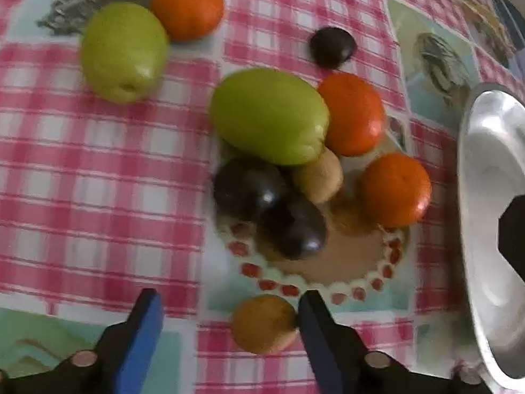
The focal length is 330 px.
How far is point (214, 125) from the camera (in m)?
0.136
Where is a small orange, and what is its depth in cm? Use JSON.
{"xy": [356, 126], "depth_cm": 13.4}
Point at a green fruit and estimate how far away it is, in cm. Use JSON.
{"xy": [270, 114], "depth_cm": 12.1}
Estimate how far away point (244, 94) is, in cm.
12.3
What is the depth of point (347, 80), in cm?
13.5
